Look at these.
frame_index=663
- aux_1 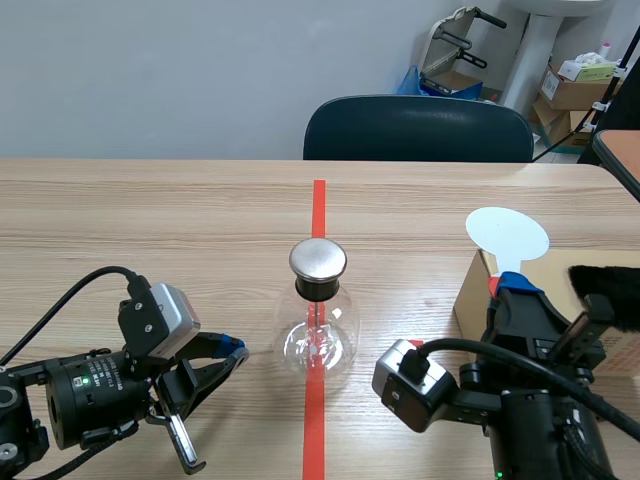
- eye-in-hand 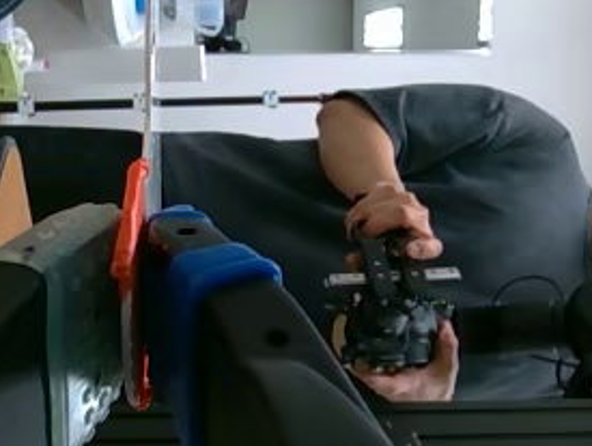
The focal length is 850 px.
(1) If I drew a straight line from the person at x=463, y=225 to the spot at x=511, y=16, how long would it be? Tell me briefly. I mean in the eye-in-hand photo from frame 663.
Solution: About 5.9 feet.
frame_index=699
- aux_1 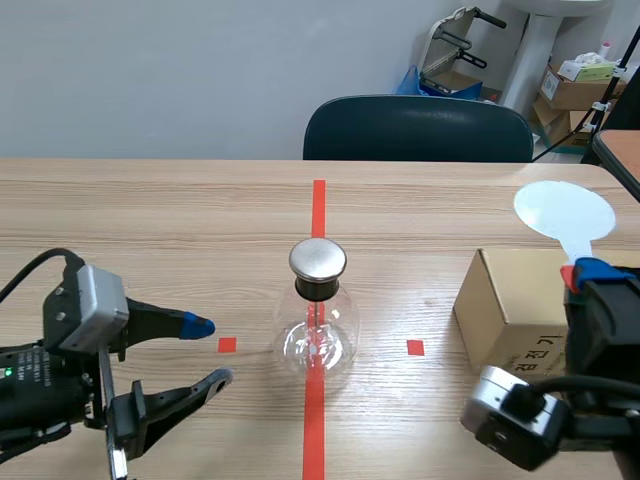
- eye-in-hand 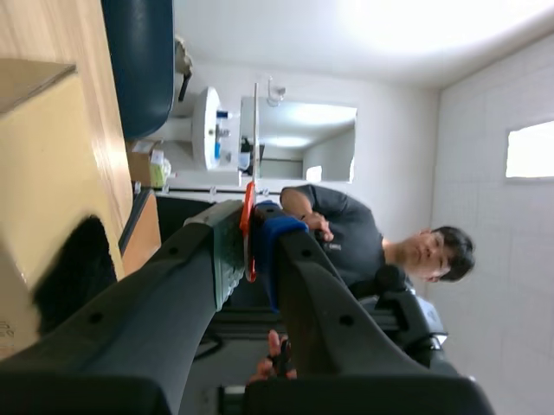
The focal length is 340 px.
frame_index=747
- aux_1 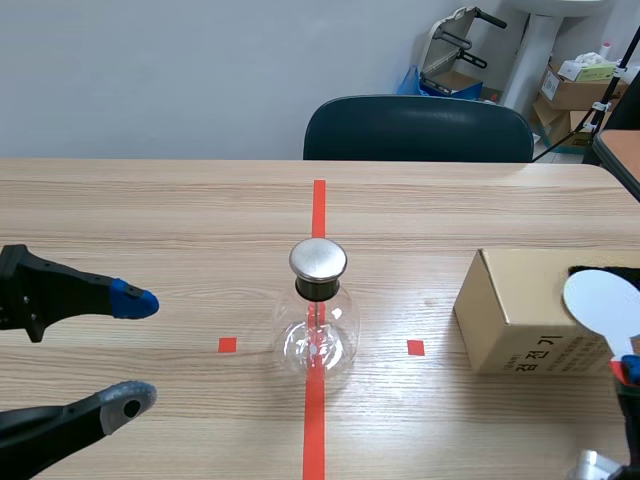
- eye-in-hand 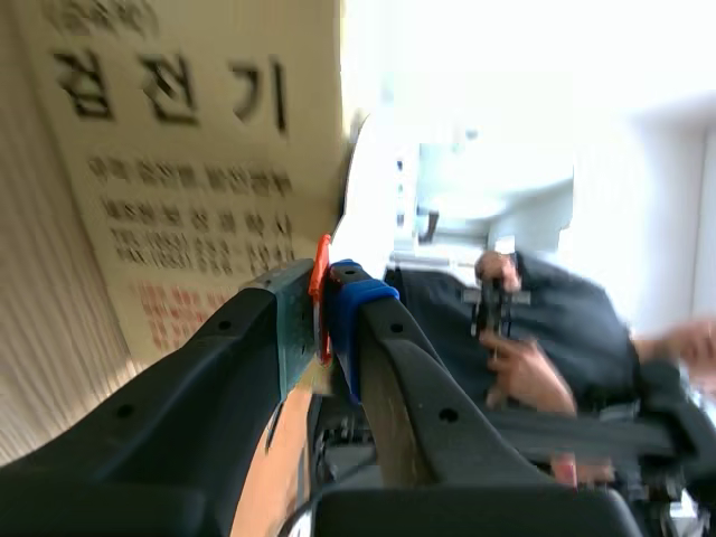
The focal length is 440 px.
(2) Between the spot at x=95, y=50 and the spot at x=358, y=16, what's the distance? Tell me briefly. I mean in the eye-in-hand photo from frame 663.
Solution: That's roughly 3.4 feet.
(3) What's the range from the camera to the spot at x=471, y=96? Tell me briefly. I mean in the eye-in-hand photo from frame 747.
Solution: The spot at x=471, y=96 sits about 8.3 feet away.
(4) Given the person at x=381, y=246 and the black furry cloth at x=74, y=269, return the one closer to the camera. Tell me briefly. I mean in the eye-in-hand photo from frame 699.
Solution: Pretty sure it's the black furry cloth.
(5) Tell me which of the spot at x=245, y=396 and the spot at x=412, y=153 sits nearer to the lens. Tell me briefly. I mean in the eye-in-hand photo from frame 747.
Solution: The spot at x=245, y=396 is in front.
